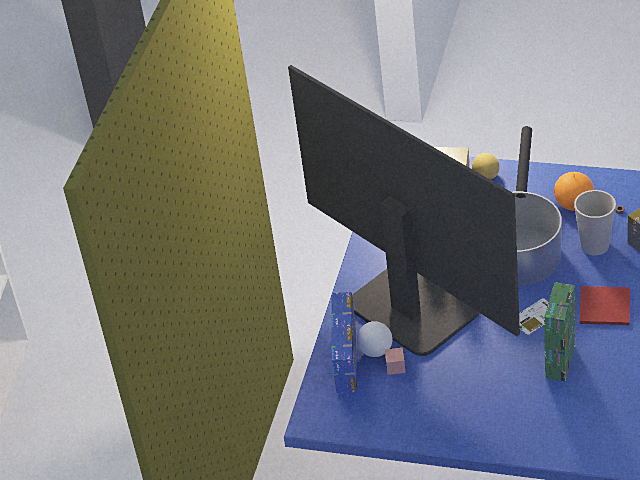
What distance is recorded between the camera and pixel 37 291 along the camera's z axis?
454.1 cm

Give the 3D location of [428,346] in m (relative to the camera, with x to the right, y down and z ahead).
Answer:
(0.203, 0.199, 3.260)

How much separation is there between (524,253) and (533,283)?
0.089 meters

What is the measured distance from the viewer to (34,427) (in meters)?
4.197

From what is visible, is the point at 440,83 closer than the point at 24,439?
No

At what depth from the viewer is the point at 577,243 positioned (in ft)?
11.262

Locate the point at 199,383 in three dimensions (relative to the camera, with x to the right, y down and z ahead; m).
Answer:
(-0.246, 0.293, 3.553)

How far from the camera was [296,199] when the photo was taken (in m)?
4.698

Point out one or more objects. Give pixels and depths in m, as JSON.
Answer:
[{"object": "monitor", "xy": [410, 219], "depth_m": 3.154}, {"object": "block", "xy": [395, 361], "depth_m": 3.209}]

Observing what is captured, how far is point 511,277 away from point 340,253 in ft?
5.042

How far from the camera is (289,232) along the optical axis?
15.110 ft

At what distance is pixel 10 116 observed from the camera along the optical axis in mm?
5092

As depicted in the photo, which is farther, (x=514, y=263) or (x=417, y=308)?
(x=417, y=308)

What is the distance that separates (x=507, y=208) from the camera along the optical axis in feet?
9.539

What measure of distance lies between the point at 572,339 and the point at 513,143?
5.393 feet

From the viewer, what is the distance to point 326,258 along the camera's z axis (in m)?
4.519

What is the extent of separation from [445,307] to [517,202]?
27.3 cm

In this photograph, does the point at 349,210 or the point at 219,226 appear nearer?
the point at 349,210
